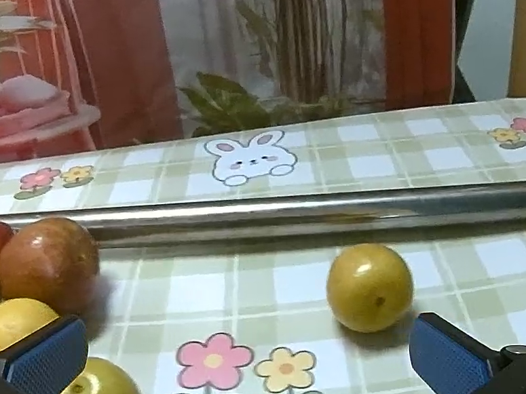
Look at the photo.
If someone blew on the yellow-green plum from the side facing the middle of the photo, which way would it drift in the image, left or right?
A. left
B. right
B.
If a marble started at the yellow-green plum and rolled straight toward the right edge of the photo, would it cross the photo's centre line?
A. yes
B. no
B.
